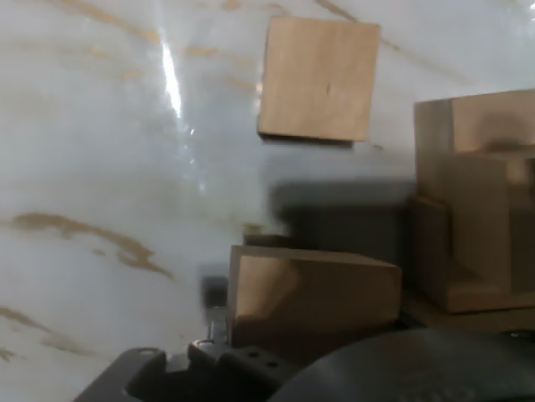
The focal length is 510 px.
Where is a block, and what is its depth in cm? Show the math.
Position in the image: (319, 51)
Edges: (265, 74), (373, 84)
Apparent size = sqrt((373 - 265)^2 + (84 - 74)^2) = 108 px
Physical size ≈ 5.7 cm
Depth = focal length * physical size / apparent size = 510 * 5.7 / 108 = 26.9 cm
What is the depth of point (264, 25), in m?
0.321
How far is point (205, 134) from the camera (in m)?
0.330
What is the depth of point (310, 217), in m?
0.340
